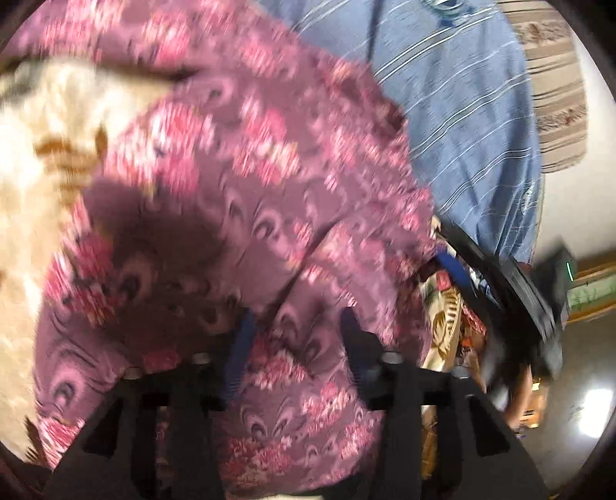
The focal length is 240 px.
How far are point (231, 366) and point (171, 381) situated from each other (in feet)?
0.077

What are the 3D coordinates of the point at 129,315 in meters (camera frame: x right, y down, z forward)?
(-0.081, 0.031, 0.091)

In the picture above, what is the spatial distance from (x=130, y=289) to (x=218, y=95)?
0.121 m

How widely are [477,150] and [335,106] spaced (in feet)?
1.107

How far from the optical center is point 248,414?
13.4 centimetres

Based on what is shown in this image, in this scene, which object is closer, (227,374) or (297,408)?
(227,374)

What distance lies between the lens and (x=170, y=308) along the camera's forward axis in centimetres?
10.9

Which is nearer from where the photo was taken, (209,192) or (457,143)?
(209,192)

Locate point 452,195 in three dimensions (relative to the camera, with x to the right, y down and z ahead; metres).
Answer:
(0.338, -0.122, 0.423)

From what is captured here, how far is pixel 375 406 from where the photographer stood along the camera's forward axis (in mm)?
68

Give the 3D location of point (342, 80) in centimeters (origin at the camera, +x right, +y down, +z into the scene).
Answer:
(5.7, -21.5, 23.7)

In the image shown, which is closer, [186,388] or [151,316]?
[186,388]

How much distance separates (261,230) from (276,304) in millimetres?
49

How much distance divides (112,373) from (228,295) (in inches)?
3.20

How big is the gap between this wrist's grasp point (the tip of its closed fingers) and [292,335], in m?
0.031

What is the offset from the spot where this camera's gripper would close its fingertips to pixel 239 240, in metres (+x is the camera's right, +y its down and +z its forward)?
(-0.034, -0.041, 0.010)

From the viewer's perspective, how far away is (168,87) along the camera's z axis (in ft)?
0.399

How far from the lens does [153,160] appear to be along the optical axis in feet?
0.312

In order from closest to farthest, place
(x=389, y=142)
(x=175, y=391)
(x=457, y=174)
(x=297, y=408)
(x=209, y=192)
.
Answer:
(x=175, y=391), (x=209, y=192), (x=297, y=408), (x=389, y=142), (x=457, y=174)

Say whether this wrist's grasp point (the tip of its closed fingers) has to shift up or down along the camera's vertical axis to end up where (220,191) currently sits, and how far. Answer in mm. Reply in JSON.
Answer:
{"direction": "up", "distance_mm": 70}

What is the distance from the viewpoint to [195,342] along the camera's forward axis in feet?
0.379

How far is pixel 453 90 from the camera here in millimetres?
265

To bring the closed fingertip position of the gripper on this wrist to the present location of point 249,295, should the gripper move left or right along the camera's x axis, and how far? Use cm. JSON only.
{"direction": "left", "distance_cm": 2.9}

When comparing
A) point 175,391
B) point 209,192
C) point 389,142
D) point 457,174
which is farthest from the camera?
point 457,174

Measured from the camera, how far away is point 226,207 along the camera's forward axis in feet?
0.439

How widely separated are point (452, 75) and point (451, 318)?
558 mm

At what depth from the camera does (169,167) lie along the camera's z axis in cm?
10.3
